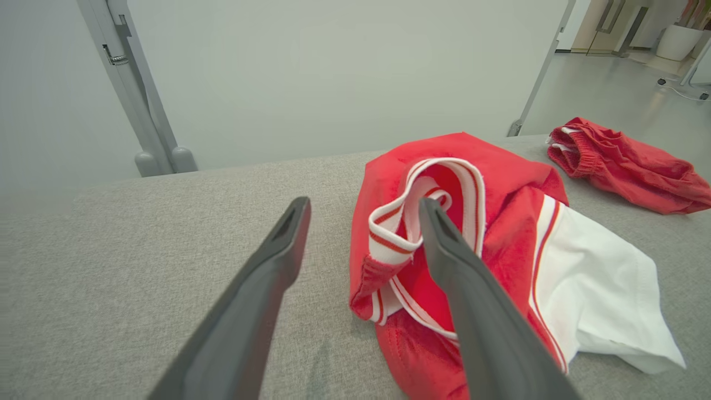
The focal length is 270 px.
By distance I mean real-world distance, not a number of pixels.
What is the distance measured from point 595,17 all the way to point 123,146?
13.447ft

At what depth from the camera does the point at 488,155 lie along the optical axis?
211 millimetres

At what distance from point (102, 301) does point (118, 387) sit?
6.5 cm

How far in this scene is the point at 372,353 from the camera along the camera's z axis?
0.526ft

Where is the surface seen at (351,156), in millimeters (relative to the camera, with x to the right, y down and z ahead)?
(-4, -46, 356)

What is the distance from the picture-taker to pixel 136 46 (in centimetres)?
44.5

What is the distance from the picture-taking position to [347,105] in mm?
625

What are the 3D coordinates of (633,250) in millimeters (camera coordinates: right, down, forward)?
(194, 41, 180)

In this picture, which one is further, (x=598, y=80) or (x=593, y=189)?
(x=598, y=80)

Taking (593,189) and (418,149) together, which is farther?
(593,189)

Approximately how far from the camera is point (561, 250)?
0.178 meters

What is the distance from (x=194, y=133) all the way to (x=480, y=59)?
2.222ft

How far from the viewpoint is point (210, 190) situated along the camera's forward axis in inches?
11.13

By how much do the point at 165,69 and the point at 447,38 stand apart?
0.573m

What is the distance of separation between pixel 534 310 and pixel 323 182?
0.708 ft

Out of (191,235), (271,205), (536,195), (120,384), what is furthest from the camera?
(271,205)

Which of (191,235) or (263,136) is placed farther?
(263,136)

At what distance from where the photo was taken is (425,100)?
0.676 m

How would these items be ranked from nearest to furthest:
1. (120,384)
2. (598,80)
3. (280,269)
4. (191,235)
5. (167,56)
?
1. (280,269)
2. (120,384)
3. (191,235)
4. (167,56)
5. (598,80)

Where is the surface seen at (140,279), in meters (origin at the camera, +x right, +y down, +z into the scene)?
(-0.154, 0.063, 0.190)

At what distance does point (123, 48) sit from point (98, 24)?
0.144ft

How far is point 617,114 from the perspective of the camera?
1816 millimetres

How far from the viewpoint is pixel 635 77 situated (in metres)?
2.593
